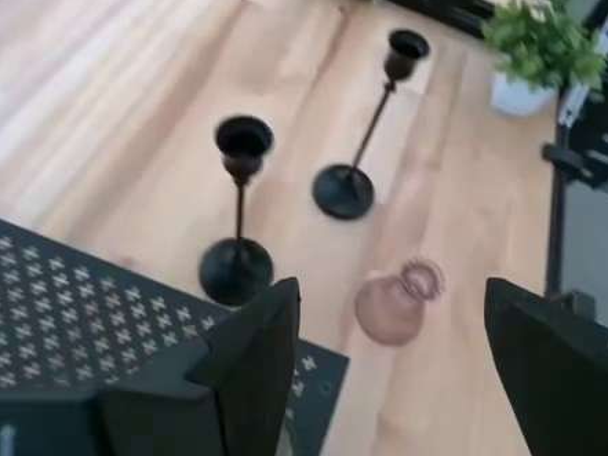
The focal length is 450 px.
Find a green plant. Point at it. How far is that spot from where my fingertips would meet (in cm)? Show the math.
Where the fingertips would meet: at (396, 303), depth ~ 11.0 cm
Green plant: at (536, 36), depth ~ 52.4 cm
Forward = object depth - fingertip depth = 52.4 - 11.0 = 41.4 cm
Right of the fingertips ~ 20.5 cm
Down from the fingertips ~ -24.2 cm
Straight-line distance = sqrt(forward**2 + right**2 + down**2) = sqrt(41.4**2 + 20.5**2 + (-24.2)**2) = 52.2 cm
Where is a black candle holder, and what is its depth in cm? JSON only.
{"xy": [343, 192], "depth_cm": 48.5}
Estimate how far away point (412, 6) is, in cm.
67.8
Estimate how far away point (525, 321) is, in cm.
8.5
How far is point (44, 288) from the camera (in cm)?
25.7
